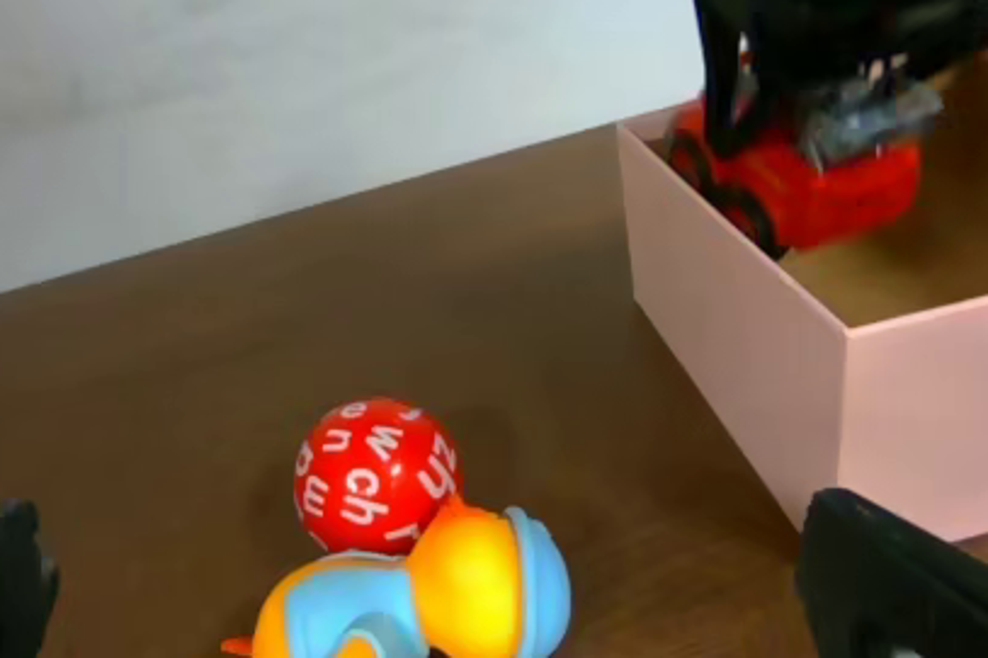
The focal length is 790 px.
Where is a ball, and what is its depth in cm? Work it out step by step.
Position in the image: (377, 474)
Endpoints: (318, 541), (425, 413)
Span in pixels = √((425 - 318)² + (541 - 413)²) = 167 px
Actual span ≈ 6.2 cm
Depth = focal length × actual span / span in pixels = 790 × 6.2 / 167 = 29.3 cm
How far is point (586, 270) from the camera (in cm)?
46.7
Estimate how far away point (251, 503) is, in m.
0.361
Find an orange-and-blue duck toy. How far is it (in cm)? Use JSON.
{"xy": [469, 598], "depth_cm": 24.5}
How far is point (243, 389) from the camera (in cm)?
43.9
